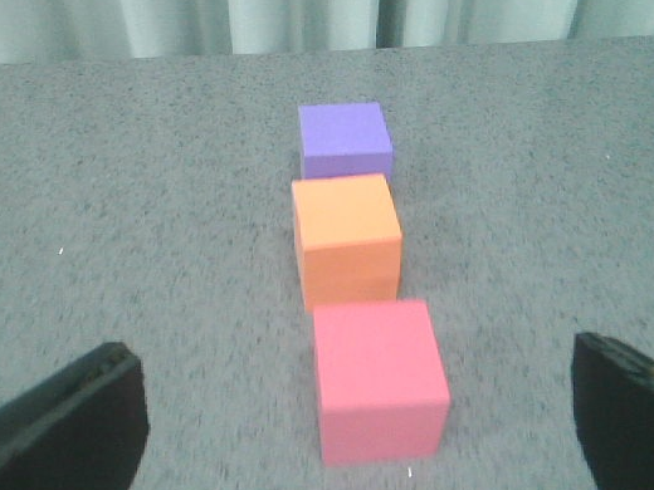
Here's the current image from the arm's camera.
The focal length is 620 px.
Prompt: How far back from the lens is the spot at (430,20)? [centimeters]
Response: 62.2 centimeters.

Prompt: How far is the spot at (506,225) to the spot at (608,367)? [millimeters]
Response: 380 millimeters.

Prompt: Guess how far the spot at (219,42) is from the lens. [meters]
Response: 0.634 meters.

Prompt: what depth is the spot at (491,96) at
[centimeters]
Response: 57.2 centimeters.

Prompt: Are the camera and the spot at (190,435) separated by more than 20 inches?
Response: Nope.

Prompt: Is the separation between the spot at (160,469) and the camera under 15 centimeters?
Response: Nope.

